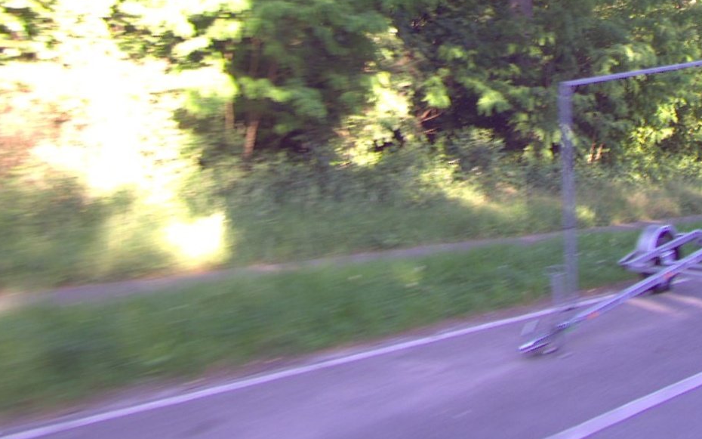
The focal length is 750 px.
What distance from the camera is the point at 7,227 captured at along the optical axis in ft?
28.3

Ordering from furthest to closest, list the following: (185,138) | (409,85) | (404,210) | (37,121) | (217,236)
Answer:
(409,85)
(404,210)
(185,138)
(37,121)
(217,236)

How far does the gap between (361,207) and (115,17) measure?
20.7ft

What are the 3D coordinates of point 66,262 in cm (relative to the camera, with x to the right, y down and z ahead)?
(-315, 45, 834)

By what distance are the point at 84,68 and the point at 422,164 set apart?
269 inches

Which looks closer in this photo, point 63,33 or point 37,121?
point 37,121

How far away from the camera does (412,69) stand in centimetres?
1704

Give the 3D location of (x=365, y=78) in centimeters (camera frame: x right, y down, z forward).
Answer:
(23, -232, 1268)

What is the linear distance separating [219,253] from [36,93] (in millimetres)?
3600

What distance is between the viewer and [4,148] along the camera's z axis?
10.3m

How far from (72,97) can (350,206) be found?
14.8ft

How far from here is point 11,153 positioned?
10.1m

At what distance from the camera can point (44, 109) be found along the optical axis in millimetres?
10591

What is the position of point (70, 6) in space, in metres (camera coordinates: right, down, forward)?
(-4.40, -3.19, 11.41)

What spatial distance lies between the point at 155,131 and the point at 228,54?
383 centimetres

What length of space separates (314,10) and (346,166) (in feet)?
9.76

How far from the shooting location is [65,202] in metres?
9.75

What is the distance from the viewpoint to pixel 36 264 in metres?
8.18

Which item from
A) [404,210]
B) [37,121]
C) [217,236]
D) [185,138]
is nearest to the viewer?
[217,236]

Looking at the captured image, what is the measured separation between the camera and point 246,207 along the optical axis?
11.2 m

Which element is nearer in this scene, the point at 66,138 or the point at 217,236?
the point at 217,236

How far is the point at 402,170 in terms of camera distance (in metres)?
13.1

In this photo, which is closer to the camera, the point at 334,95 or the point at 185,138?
the point at 185,138
